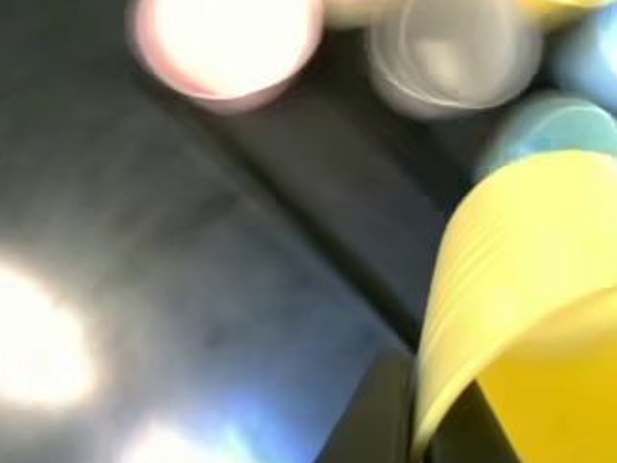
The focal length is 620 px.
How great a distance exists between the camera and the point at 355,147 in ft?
1.282

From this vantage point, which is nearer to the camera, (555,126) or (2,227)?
(555,126)

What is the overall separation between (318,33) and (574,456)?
1.078ft

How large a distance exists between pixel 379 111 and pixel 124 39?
0.532ft

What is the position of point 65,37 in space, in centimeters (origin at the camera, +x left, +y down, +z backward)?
(14.4, -11.7, -38.4)

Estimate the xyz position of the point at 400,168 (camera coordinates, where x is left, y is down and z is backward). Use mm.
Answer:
(-60, -40, -392)

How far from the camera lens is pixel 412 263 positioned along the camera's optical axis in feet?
1.276

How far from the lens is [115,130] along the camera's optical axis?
383 millimetres

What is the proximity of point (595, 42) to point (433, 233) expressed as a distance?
149 mm

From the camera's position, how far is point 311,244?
0.387m

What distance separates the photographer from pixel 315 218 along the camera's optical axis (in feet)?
1.272

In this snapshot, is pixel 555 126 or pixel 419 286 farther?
pixel 419 286

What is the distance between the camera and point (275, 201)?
38.7 centimetres

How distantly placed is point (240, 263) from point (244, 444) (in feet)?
0.352

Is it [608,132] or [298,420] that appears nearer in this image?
[608,132]

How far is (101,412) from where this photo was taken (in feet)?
1.231

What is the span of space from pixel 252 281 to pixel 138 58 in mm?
153

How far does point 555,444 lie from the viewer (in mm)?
114

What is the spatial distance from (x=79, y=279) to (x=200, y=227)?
0.074m

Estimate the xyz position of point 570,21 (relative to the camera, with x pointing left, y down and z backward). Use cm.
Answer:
(-14.6, -11.7, -32.5)

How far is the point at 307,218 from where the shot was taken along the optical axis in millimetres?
387
